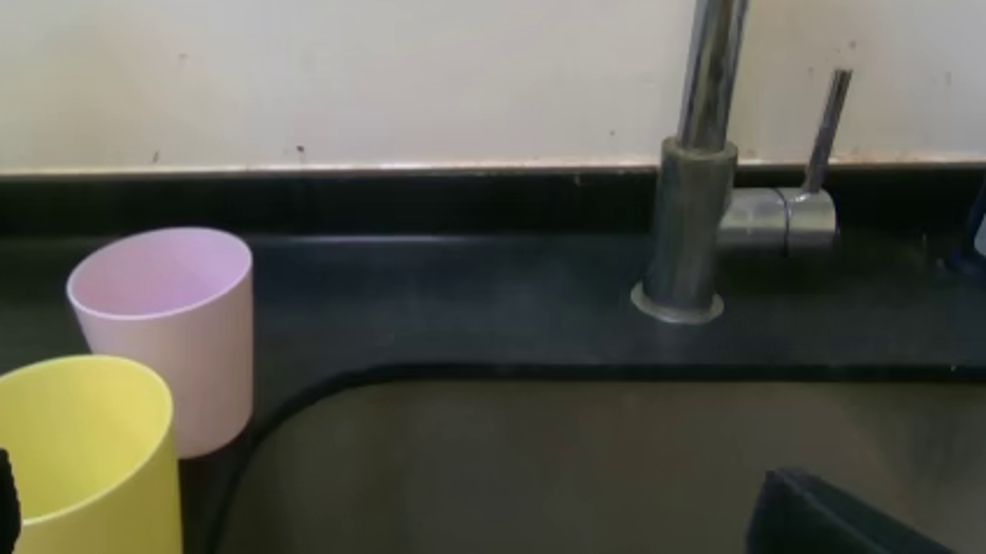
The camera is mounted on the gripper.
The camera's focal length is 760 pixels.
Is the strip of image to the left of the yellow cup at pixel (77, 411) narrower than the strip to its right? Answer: yes
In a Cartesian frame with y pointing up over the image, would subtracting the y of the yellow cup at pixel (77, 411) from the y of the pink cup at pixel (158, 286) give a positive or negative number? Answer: positive
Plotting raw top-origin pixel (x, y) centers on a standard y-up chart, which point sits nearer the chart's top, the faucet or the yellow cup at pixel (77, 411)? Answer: the yellow cup
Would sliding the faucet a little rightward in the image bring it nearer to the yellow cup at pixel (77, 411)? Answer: no
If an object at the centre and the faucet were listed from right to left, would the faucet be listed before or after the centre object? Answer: before
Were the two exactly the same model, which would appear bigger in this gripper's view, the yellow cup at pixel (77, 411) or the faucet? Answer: the yellow cup
